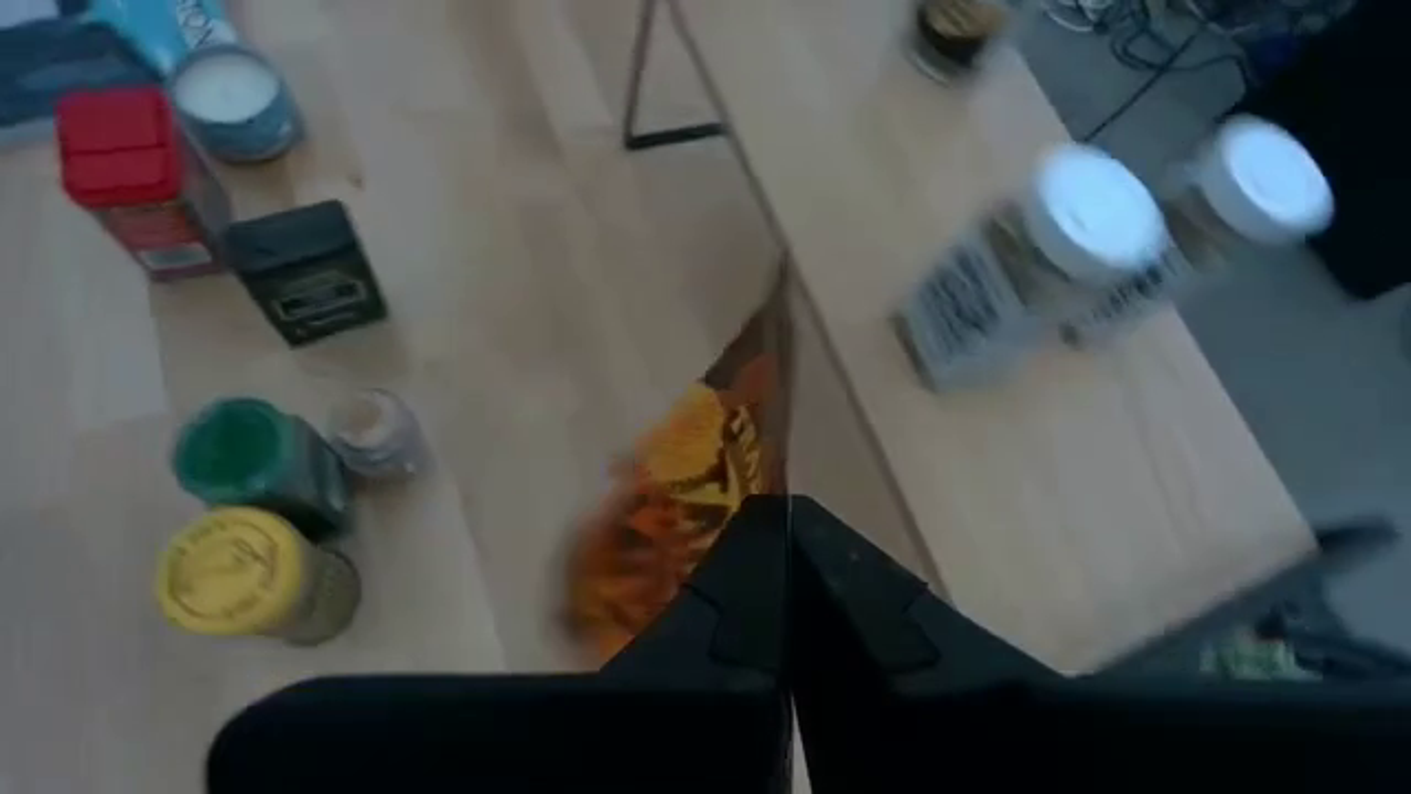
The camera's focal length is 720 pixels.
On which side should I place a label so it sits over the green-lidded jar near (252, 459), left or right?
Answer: left
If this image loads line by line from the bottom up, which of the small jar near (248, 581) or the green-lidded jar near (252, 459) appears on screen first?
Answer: the small jar
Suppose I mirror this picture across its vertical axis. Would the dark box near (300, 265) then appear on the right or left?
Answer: right
